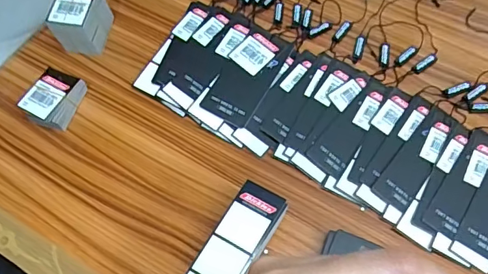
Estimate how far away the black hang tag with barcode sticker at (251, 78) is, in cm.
44.3
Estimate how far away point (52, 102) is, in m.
0.420
